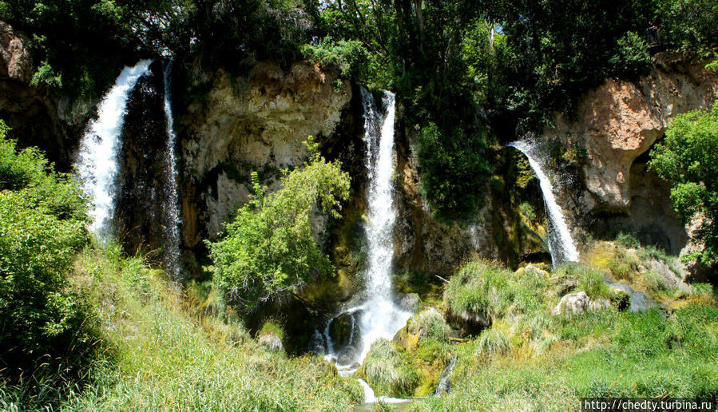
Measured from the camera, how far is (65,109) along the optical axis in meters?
12.7

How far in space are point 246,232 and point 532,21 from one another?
1528 cm

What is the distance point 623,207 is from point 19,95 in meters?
21.1

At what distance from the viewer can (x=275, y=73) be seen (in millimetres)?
14648

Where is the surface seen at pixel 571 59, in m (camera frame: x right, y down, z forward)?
(8.47, -5.84, 16.95)

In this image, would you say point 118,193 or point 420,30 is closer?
point 118,193

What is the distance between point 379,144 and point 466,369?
30.0 feet

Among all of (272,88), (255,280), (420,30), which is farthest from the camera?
(420,30)

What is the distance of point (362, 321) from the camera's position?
13.2m

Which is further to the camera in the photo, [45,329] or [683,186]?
[683,186]

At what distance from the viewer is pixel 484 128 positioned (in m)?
17.0

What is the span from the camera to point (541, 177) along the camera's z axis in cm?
1708

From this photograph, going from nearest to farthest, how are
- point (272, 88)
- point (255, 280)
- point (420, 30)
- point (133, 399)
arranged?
point (133, 399) → point (255, 280) → point (272, 88) → point (420, 30)

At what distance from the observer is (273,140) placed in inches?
615

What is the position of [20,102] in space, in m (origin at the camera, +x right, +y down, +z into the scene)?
(-10.19, -3.11, 12.80)

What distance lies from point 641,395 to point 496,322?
4383 mm

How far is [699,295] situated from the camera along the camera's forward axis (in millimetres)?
12453

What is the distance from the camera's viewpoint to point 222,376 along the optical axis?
228 inches

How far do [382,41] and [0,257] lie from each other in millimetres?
18682

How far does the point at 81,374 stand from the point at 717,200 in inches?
600

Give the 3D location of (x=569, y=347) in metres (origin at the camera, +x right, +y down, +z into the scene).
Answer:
(4.29, 2.90, 8.70)

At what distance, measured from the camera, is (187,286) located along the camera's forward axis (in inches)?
517

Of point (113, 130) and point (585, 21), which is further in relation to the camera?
point (585, 21)
